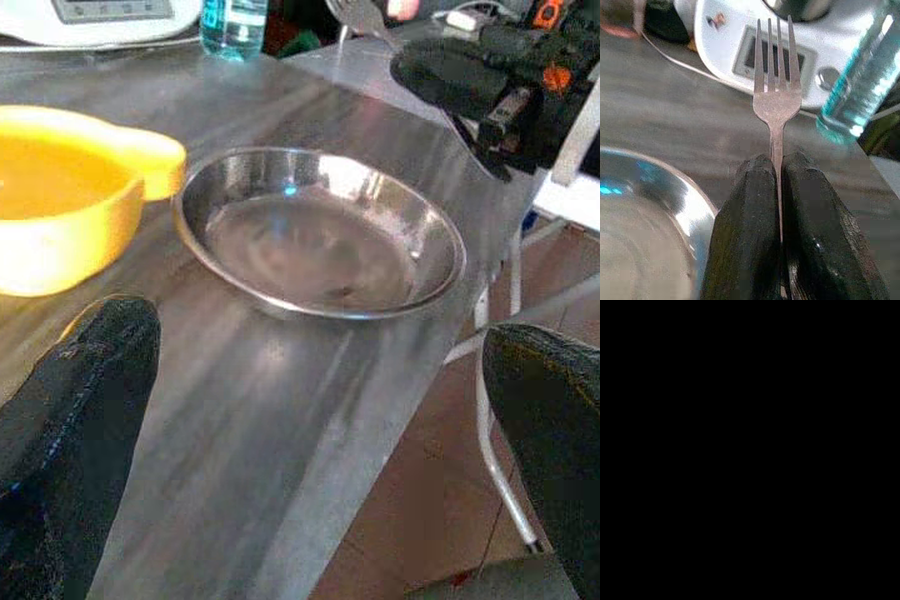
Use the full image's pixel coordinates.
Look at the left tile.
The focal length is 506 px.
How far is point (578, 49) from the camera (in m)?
0.23
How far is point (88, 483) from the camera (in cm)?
6.9
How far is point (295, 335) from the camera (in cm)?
25.1
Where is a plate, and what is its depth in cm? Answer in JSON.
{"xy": [410, 207], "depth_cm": 32.4}
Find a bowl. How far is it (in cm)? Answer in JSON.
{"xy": [9, 187], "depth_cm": 25.0}
